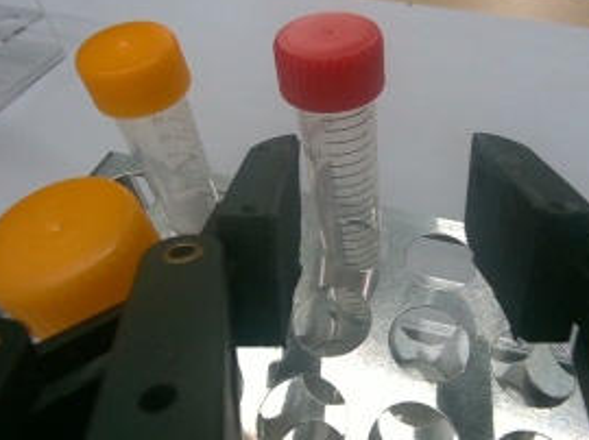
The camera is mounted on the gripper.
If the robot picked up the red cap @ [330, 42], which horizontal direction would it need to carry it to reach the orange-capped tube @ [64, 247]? Left
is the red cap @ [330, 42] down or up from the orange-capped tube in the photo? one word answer Up
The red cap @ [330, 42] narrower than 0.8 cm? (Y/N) N
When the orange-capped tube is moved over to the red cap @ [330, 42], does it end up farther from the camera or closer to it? Farther
